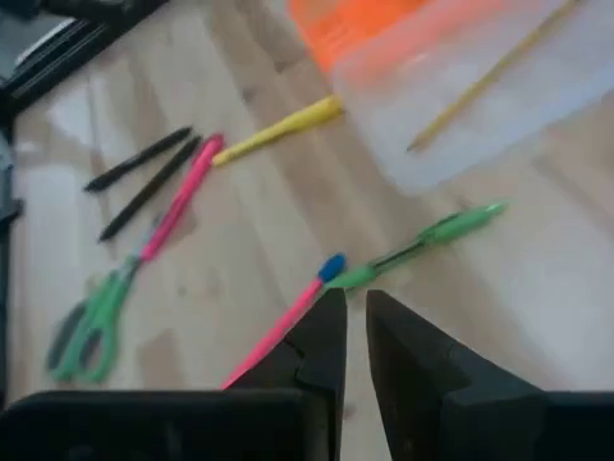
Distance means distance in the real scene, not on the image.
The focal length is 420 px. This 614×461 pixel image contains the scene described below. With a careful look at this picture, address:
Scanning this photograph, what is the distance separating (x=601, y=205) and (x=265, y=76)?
1.060ft

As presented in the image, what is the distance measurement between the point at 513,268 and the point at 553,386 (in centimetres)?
6.9

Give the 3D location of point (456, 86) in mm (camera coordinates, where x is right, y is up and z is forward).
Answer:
(117, 113, 324)

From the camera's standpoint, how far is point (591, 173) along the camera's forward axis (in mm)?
258

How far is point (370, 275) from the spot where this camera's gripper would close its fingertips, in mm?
178

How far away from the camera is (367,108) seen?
0.352m

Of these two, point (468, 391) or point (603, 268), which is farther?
point (603, 268)

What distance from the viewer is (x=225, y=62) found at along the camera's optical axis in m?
0.473

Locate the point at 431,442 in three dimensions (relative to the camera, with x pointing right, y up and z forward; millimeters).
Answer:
(19, -32, 62)

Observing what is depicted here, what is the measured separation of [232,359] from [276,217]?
4.59 inches

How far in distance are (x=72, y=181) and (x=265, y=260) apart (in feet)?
0.994

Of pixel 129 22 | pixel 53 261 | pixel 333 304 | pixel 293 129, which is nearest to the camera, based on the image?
pixel 333 304

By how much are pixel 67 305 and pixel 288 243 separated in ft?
0.778

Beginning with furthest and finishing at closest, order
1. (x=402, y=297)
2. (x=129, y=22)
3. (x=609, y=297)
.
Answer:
(x=129, y=22), (x=402, y=297), (x=609, y=297)

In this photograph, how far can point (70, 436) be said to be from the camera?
37 millimetres

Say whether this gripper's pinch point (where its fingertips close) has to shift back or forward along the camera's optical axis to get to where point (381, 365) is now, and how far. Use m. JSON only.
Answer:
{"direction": "back", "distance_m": 0.020}

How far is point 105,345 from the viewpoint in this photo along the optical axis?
13.85 inches

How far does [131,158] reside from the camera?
17.97 inches

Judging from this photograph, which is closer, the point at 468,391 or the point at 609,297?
the point at 468,391

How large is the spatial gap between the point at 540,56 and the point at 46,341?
48.7 cm

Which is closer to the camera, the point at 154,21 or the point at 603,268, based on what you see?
the point at 603,268

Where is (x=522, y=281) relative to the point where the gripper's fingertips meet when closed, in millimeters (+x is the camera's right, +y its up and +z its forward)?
(117, -11, 139)

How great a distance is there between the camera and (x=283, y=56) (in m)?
0.434

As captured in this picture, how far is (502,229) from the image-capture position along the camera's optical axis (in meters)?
0.265

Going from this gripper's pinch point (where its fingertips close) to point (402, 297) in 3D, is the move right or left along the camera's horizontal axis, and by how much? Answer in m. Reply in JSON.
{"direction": "right", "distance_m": 0.050}

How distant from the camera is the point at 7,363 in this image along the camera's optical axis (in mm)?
400

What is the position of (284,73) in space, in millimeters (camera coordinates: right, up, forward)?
(-22, 158, 422)
